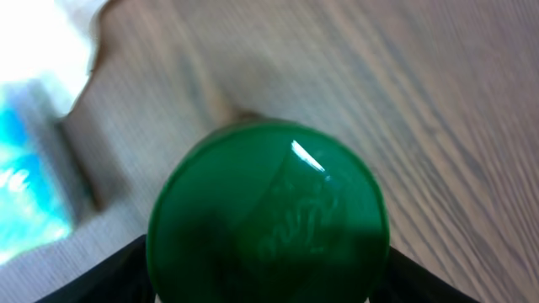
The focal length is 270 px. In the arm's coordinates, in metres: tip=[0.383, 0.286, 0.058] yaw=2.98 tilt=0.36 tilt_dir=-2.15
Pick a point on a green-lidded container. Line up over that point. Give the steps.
Green-lidded container: pixel (268, 232)
Where the gripper would land: (266, 250)
Offset right in the picture: about -0.002 m
Offset up in the picture: about 0.014 m
Picture right, in the arm's axes = (cos(yaw), sin(yaw)) = (cos(2.98), sin(2.98)) = (-0.987, 0.161)
Picture up, in the arm's axes = (-sin(yaw), cos(yaw)) = (-0.161, -0.987)
Move = offset right * picture right + offset up * picture up = -0.002 * (-0.987, 0.161) + 0.014 * (-0.161, -0.987) = (0.000, -0.014) m
Goal = tip + move = (0.383, 0.286) + (0.000, -0.014) = (0.383, 0.272) m
Distance to move = sqrt(0.000^2 + (-0.014)^2) = 0.014 m
Already lined up (within 0.02 m)? 0.014 < 0.02, so yes
